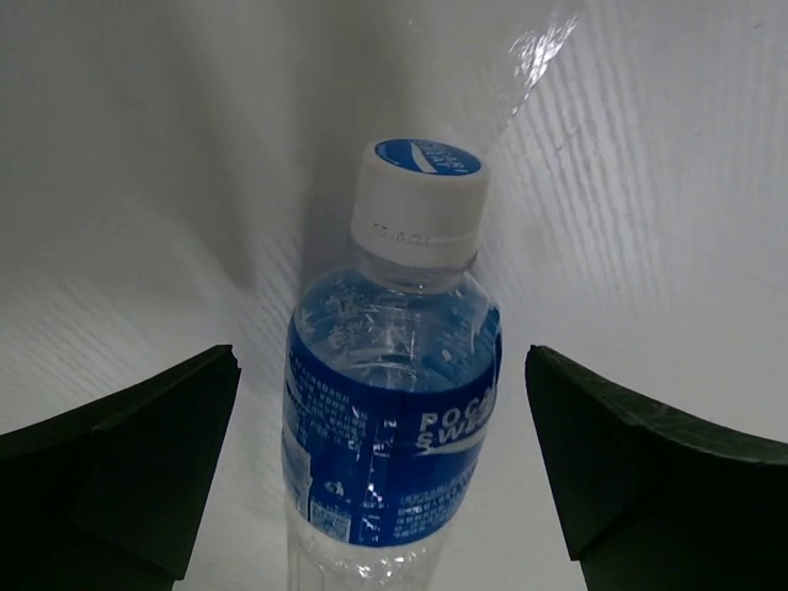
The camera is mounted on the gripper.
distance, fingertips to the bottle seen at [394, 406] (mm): 38
